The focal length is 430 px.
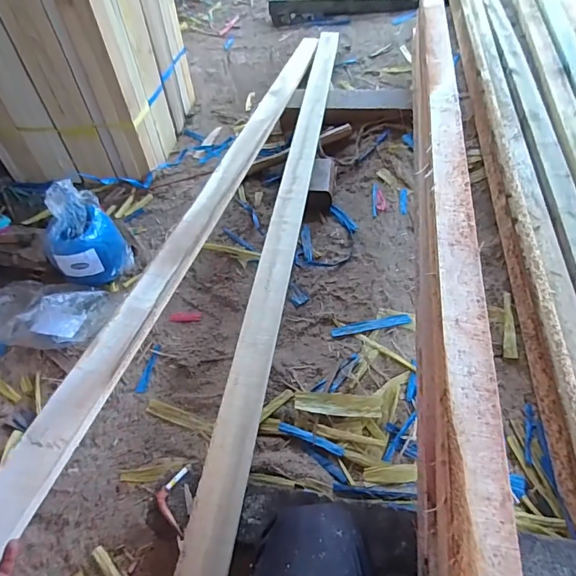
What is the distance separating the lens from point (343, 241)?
119.4 cm

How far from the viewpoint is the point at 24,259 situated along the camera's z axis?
1.172 metres

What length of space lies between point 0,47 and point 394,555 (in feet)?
4.768

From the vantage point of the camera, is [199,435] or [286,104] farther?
[286,104]

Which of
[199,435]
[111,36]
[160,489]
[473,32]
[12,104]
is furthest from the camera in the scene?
[473,32]

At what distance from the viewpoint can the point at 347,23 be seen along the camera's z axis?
1.979 metres

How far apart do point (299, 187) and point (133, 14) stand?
0.669 m

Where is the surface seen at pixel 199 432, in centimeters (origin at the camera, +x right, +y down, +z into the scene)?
(-17.6, 29.0, 83.9)

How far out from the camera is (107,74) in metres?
1.147

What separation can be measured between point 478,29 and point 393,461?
1.714m

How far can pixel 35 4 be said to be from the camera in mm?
1039

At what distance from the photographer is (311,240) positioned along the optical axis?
3.918 feet

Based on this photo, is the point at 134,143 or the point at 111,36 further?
the point at 134,143

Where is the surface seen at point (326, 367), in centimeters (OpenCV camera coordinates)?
(8.5, 17.6, 93.1)

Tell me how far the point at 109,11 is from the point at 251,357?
0.948m

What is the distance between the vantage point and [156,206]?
1.313 metres

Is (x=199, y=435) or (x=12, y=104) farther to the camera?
(x=12, y=104)

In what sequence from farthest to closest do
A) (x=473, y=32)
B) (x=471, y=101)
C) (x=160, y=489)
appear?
(x=473, y=32) > (x=471, y=101) > (x=160, y=489)

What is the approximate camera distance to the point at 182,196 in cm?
133.5

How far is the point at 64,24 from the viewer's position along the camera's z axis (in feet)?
3.504

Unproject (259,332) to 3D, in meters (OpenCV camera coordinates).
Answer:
(-0.058, 0.092, 0.865)

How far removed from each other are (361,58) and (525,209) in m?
1.082

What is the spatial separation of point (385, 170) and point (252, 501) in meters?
1.078
